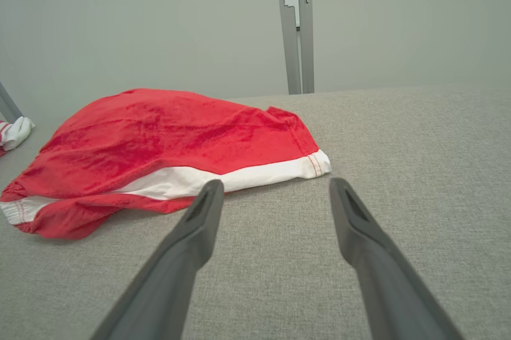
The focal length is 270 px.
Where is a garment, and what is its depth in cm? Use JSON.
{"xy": [155, 141], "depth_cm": 28.0}
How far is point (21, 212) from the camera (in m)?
0.238
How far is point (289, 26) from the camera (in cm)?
67.1
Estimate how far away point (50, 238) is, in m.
0.254
